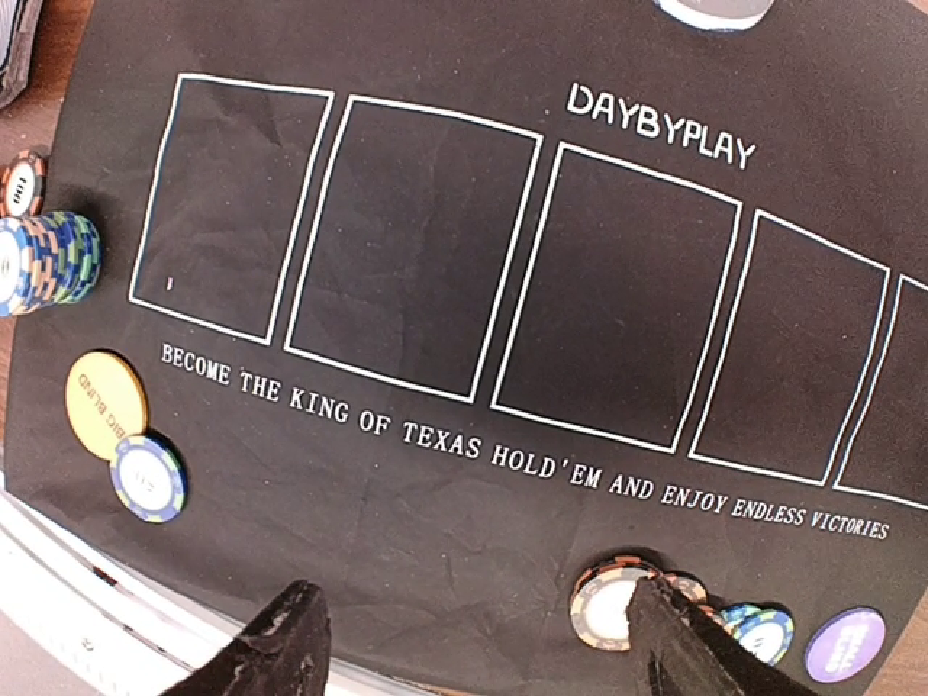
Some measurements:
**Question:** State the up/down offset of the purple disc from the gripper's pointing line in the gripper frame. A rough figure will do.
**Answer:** 12 cm down

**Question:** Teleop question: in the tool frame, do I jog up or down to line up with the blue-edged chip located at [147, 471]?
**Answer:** down

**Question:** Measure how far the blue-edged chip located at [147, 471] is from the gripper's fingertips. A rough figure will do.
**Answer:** 16 cm

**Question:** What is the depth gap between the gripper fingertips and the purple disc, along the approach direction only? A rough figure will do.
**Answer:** 3 cm

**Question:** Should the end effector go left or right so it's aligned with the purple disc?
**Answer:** right

